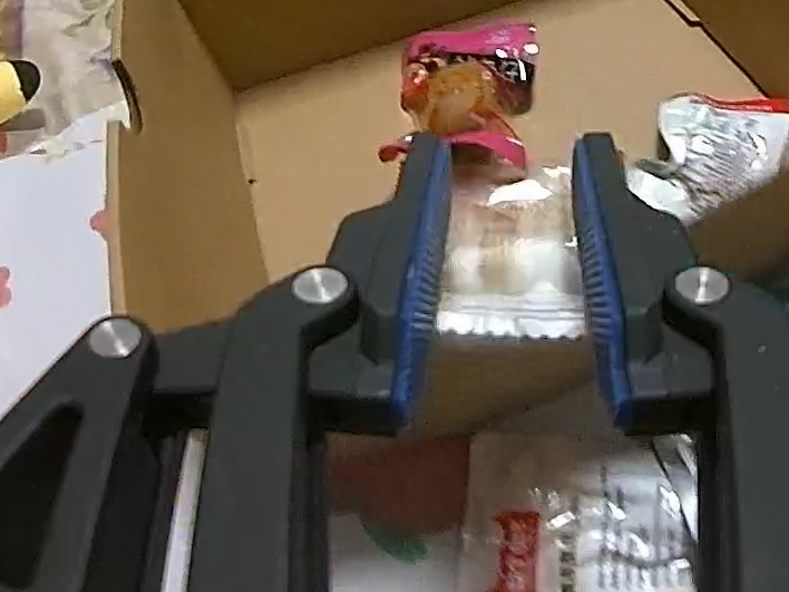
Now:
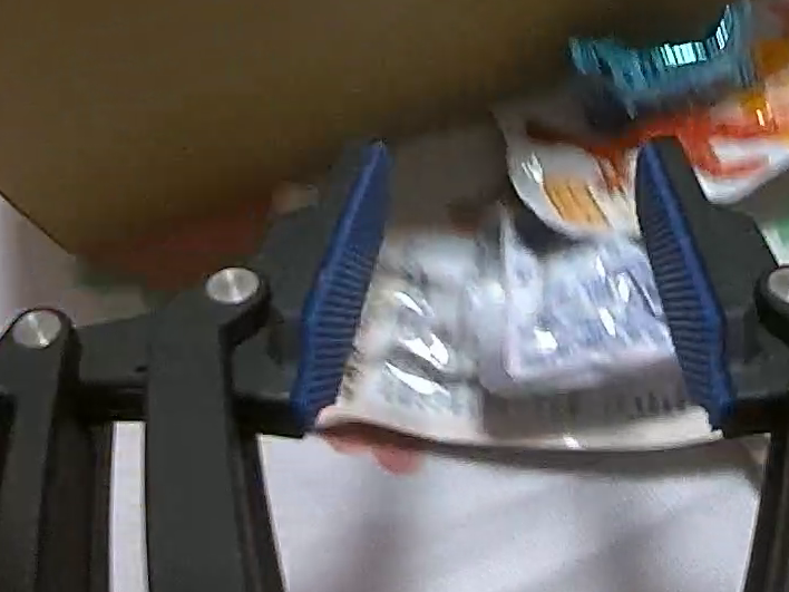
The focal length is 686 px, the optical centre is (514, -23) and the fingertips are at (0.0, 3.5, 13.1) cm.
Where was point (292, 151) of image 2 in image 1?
[463, 408]
